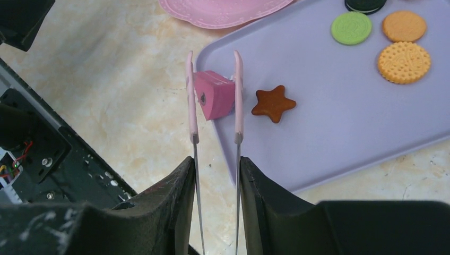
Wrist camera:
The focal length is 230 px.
**Question:** Suppose the frame gets spun around a half turn. Would the brown star then be to the right or left of the green round?
**Answer:** Right.

**Question:** As the camera sees it, on which side, right or left, is the green round free to be touched without a sideways swipe also catching the brown star?
**Answer:** Right.

**Question:** If each object's y is its pixel distance from the top edge of the image, which is farther from zero, the green round or the brown star?
**Answer:** The brown star.

**Question:** Suppose a robot drags the lilac tray near 363,119 a little to the right. Relative to the image, is that away from the centre or toward the centre?
**Answer:** Away from the centre.

